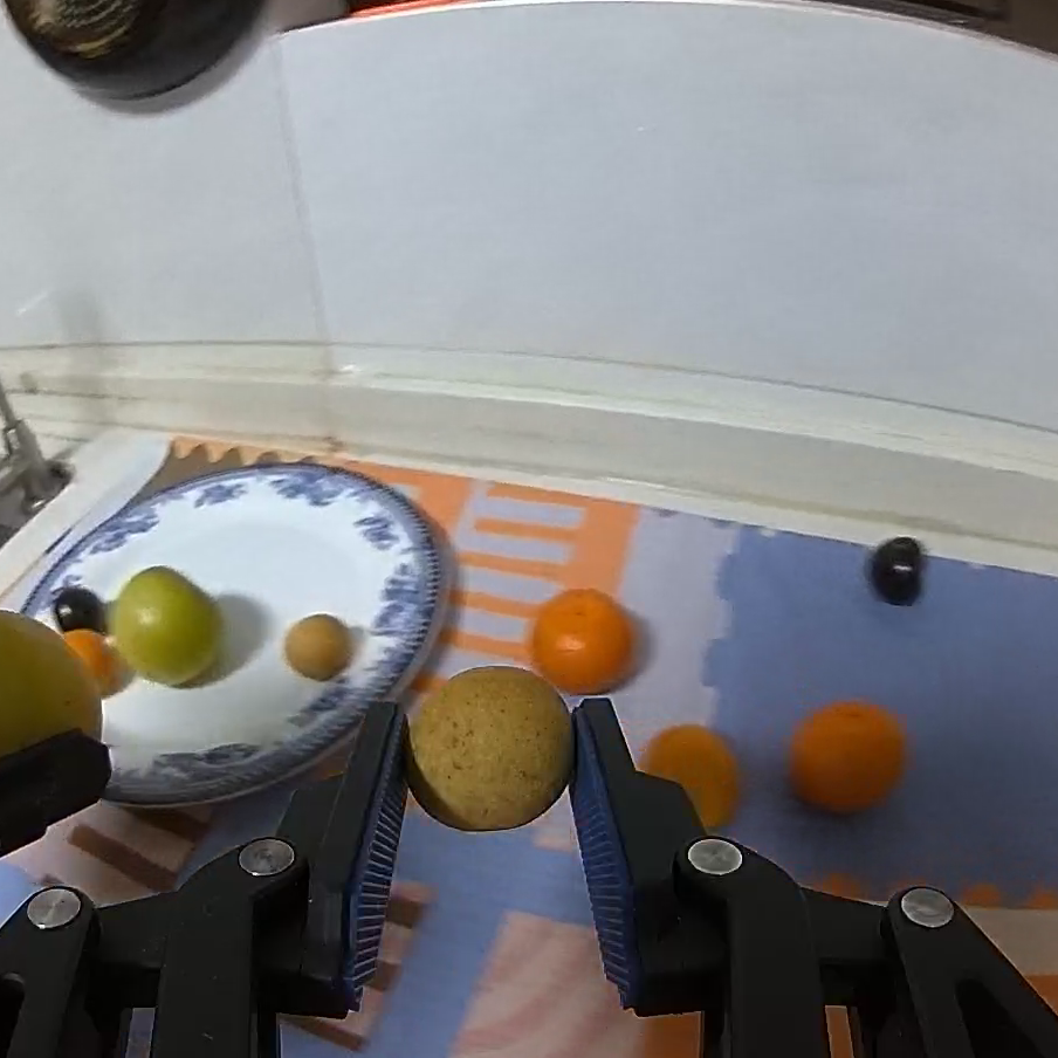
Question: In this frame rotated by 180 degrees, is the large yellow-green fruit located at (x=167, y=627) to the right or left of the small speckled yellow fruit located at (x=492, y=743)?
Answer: Right.

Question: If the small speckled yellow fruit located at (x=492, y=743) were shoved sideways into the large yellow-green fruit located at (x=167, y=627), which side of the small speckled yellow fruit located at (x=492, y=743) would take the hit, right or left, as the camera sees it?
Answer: Left.

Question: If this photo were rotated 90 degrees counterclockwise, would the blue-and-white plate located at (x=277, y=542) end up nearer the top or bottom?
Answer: Bottom.

